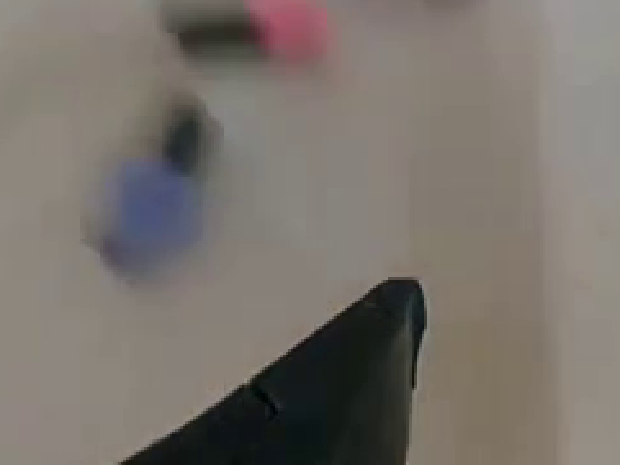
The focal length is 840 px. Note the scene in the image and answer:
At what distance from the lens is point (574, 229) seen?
25.7 centimetres

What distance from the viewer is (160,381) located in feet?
0.772

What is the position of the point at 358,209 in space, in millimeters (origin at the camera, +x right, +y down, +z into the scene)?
(17, -8, 269)

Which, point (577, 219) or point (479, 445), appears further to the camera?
point (577, 219)

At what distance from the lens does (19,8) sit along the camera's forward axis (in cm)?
34.9

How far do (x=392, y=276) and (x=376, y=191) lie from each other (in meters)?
0.034

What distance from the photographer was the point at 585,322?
23.5cm

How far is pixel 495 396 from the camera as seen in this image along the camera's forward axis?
0.732ft

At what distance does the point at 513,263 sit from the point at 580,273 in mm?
21

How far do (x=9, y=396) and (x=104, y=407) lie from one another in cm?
2.5

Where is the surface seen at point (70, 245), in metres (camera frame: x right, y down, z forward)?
(-0.071, 0.003, 0.269)

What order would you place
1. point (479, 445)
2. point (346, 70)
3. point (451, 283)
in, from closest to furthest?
1. point (479, 445)
2. point (451, 283)
3. point (346, 70)

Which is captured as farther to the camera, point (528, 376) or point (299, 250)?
point (299, 250)

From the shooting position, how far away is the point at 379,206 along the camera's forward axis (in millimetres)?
269

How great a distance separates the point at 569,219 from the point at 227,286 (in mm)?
109

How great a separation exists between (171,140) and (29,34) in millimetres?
102

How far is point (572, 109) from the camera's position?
0.292 m

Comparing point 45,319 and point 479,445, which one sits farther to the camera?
point 45,319

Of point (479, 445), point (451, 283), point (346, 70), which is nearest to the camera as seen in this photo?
point (479, 445)

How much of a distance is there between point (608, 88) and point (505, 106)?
0.042 meters

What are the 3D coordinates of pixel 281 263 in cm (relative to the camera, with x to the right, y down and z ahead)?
(-0.7, 0.9, 25.8)

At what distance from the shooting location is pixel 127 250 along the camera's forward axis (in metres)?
0.255

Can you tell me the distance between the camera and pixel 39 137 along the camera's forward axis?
0.301 metres
